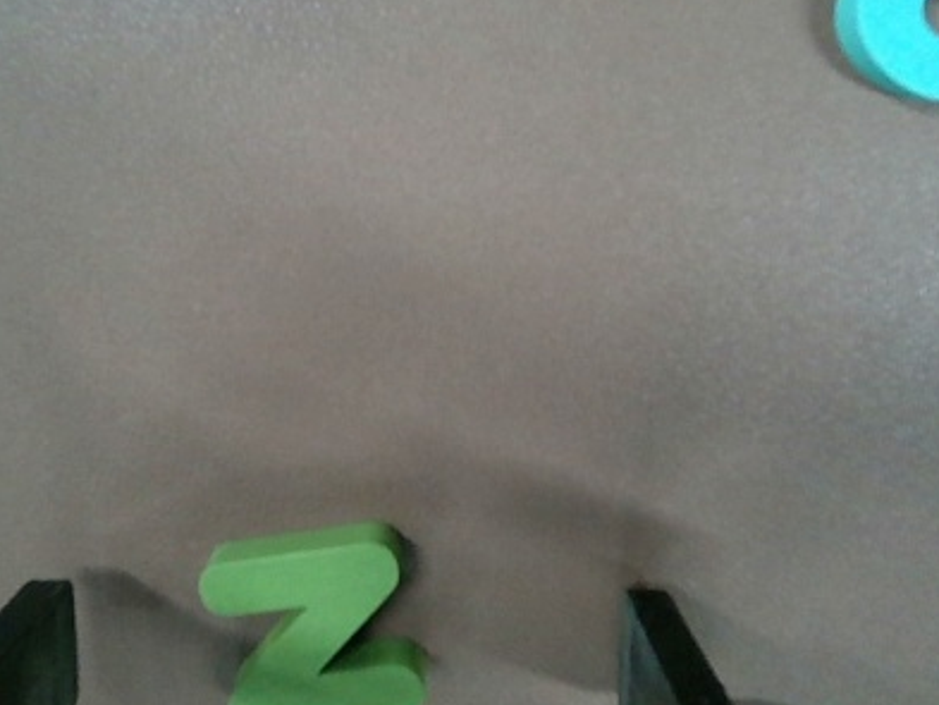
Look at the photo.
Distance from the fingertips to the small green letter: 28mm.
